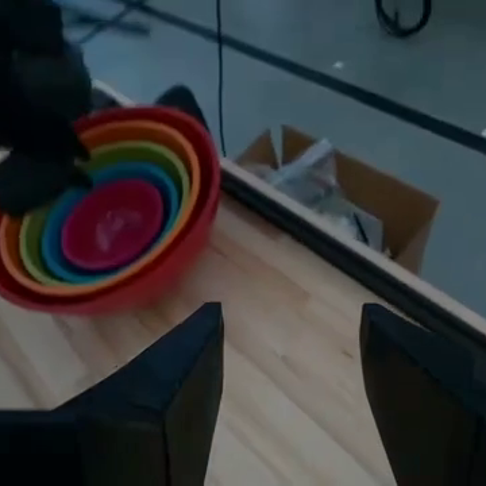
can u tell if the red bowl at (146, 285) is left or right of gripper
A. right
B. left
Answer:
B
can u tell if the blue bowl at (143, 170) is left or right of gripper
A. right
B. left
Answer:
B
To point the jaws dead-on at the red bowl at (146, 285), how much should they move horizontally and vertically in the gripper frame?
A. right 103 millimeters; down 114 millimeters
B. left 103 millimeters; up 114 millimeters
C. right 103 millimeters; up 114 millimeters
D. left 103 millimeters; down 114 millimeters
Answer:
D
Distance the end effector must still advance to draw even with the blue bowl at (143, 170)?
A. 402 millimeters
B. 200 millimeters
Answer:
A
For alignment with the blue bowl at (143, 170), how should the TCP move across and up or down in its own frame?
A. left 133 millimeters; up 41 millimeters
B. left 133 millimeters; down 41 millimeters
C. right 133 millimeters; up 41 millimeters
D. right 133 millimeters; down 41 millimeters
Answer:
B
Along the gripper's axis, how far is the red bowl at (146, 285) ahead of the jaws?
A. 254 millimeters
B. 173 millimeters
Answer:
A
